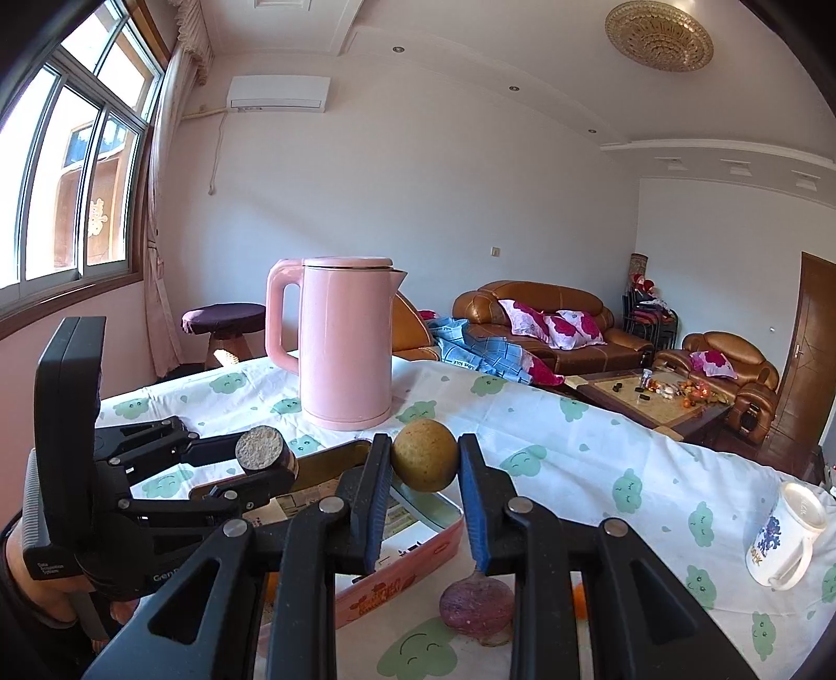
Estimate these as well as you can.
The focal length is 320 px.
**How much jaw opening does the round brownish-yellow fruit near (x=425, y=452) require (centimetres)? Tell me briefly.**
It measures about 2.4 cm.

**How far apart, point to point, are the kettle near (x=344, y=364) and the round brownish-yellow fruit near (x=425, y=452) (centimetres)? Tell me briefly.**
It's about 31.5 cm.

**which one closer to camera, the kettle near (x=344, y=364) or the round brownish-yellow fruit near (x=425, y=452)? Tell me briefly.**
It looks like the round brownish-yellow fruit is nearer.

